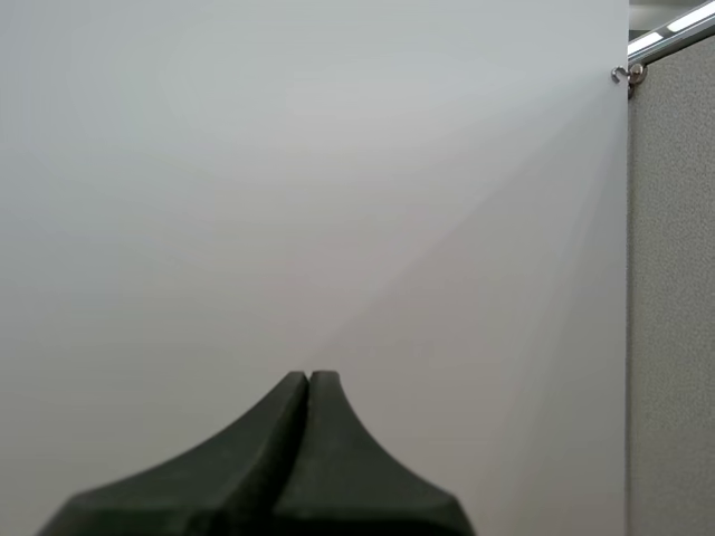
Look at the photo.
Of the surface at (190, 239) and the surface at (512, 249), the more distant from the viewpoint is the surface at (512, 249).
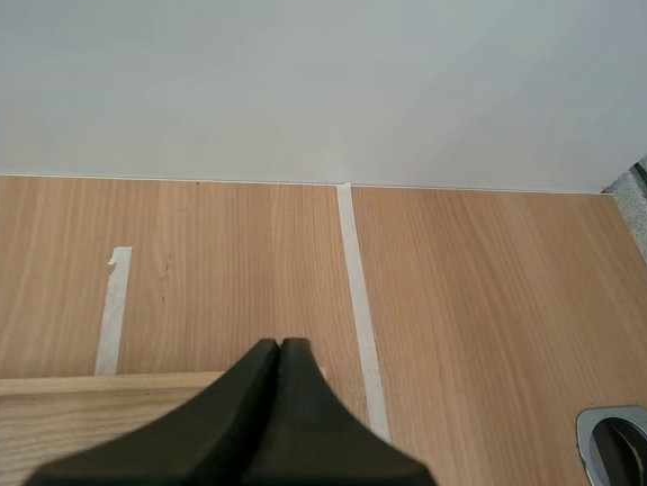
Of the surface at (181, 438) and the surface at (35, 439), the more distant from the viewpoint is the surface at (35, 439).
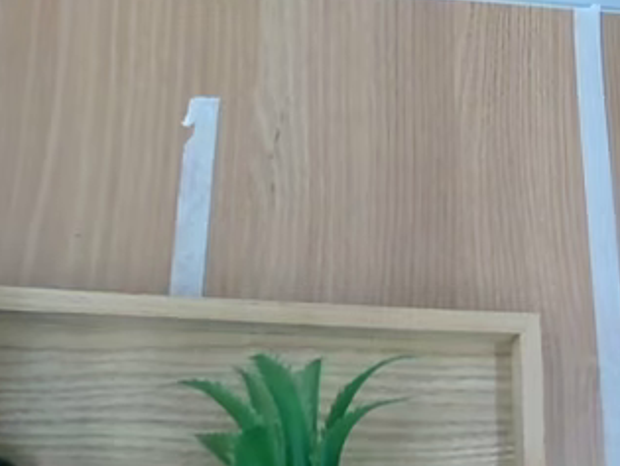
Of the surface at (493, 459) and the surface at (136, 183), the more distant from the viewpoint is the surface at (136, 183).
